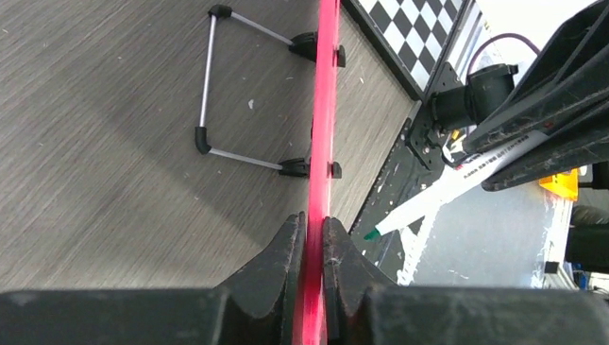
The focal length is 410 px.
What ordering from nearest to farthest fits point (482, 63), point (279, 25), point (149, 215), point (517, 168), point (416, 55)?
point (517, 168)
point (149, 215)
point (279, 25)
point (416, 55)
point (482, 63)

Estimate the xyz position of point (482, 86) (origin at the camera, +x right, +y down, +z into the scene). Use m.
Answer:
(0.241, -0.116, 0.541)

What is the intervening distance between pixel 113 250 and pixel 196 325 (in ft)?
1.093

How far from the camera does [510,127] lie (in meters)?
0.152

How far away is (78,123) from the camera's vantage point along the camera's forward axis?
1.067ft

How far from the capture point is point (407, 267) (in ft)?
1.821

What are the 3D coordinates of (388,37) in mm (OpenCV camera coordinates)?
(118, -188, 566)

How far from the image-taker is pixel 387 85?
58.2cm

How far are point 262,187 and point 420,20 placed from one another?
0.390m

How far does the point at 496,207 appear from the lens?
0.735 metres

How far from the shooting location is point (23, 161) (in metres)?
0.299

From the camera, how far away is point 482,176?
15.9 cm

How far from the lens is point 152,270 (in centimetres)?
34.6

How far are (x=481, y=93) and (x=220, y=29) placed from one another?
352 mm

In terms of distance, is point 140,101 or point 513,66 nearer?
point 140,101

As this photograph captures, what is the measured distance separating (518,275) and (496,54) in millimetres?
445

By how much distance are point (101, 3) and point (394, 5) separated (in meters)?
0.395

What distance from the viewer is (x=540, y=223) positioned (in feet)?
2.806

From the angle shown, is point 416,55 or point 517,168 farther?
point 416,55

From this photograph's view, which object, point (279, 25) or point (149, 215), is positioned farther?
point (279, 25)

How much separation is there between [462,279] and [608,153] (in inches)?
21.48

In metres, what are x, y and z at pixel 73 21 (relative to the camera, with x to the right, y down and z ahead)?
(-0.185, -0.121, 0.332)

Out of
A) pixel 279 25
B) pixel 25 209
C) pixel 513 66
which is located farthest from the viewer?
pixel 513 66
